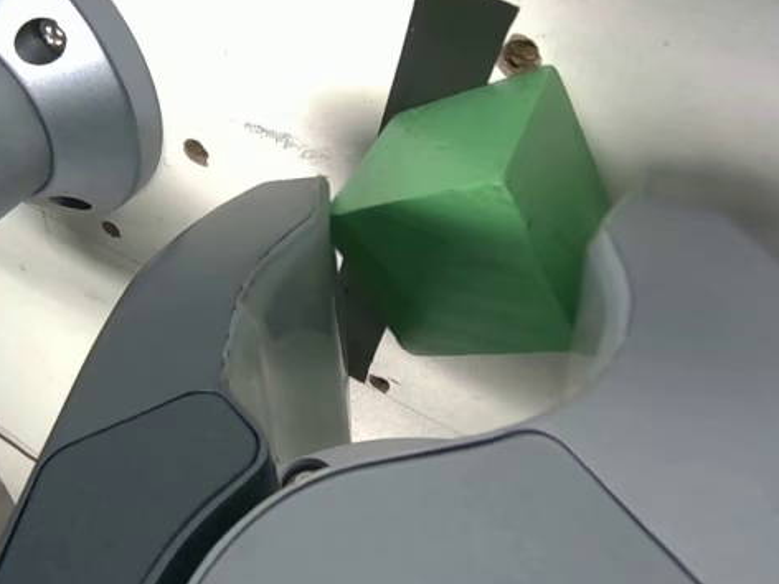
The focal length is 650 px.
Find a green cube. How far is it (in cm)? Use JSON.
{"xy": [469, 215], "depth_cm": 10.7}
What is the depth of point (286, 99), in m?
0.164
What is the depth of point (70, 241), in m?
0.266
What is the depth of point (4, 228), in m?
0.286
